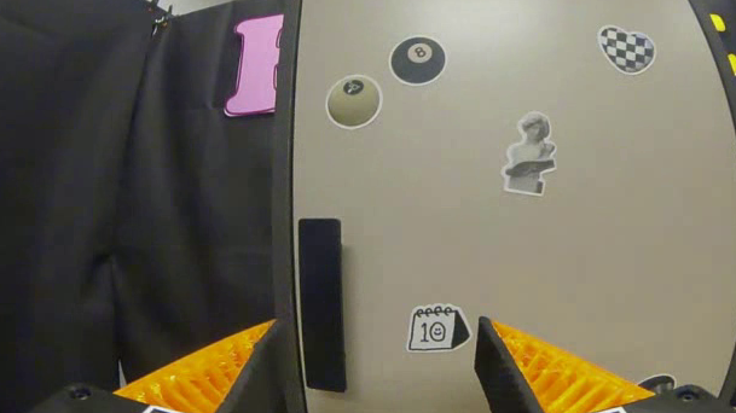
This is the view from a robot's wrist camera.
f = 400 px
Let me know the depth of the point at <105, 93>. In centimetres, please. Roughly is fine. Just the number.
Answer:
87
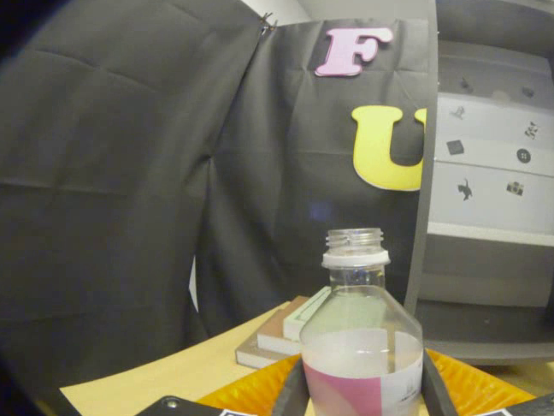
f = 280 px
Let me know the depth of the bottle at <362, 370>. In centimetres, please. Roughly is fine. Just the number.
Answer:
9
